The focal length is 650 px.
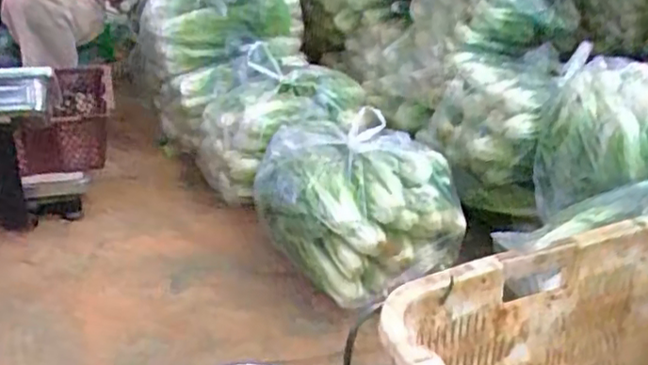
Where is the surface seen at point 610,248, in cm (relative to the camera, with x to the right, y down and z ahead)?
(34.7, 8.0, 78.5)

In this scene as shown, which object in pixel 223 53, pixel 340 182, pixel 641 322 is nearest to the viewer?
pixel 641 322

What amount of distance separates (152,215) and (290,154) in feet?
1.50

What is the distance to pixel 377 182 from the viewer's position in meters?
1.21

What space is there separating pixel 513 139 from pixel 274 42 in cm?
71.2

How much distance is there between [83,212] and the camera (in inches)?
56.79

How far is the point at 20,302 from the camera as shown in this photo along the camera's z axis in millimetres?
1180

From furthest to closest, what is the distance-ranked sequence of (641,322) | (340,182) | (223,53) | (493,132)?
1. (223,53)
2. (493,132)
3. (340,182)
4. (641,322)

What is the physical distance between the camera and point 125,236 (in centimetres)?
144.8

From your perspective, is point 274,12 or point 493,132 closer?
point 493,132

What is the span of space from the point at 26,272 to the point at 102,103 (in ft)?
1.30

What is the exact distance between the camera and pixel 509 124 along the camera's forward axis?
52.87 inches

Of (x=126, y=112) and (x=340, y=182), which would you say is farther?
(x=126, y=112)

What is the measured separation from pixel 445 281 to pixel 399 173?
0.52m

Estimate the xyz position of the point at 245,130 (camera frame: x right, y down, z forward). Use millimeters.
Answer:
(-174, -115, 1435)

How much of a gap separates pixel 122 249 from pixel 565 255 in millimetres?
946

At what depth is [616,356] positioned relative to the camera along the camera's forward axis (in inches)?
35.81

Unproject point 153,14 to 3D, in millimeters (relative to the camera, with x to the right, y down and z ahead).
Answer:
(-413, -406, 1570)

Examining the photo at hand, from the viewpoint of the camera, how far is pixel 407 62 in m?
1.77

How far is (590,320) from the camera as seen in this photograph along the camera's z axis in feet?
2.95

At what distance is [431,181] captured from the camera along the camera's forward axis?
1215 millimetres

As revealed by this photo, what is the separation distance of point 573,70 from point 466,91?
27.0 centimetres

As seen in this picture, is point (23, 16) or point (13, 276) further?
point (23, 16)
